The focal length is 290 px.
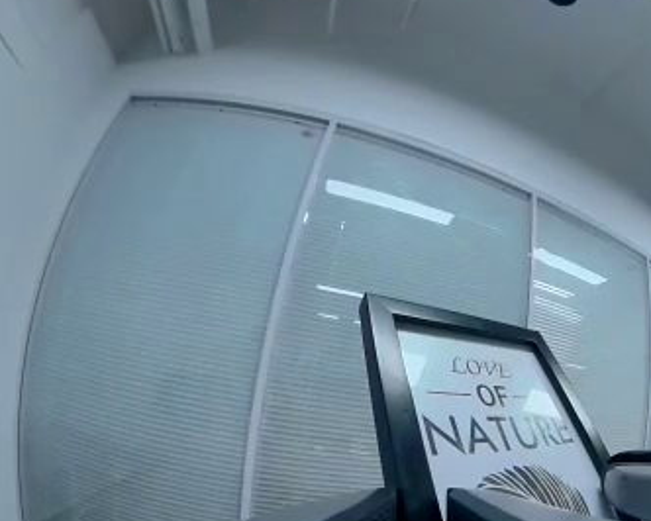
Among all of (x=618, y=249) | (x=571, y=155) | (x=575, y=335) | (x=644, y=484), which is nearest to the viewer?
(x=644, y=484)

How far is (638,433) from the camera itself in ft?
2.835

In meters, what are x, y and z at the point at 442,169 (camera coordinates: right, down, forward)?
(0.531, -0.461, 1.377)

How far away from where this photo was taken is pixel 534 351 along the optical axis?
0.158 m

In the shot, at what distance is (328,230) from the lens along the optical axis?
1.239m

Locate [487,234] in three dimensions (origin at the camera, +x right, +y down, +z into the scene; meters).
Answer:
(0.733, -0.156, 1.265)

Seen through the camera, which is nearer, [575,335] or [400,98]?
[575,335]

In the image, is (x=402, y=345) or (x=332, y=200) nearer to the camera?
(x=402, y=345)

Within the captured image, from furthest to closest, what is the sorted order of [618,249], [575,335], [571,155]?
[571,155] → [618,249] → [575,335]

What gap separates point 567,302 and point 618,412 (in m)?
0.733

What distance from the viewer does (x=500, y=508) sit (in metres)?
0.056

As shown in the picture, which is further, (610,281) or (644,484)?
(610,281)

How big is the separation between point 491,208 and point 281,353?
1156 mm

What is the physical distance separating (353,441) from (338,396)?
0.182m

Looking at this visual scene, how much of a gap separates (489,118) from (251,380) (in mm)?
1785

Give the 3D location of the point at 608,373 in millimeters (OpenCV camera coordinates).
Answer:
(1479, 524, 1013)

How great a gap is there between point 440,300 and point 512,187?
30.71 inches

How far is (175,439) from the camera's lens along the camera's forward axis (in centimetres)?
95.1

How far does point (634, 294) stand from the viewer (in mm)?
1185

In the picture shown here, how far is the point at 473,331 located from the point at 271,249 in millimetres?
1091

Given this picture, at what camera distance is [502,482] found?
88 mm

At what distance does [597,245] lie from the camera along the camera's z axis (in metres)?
1.288

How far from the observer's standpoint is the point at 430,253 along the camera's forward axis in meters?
1.217
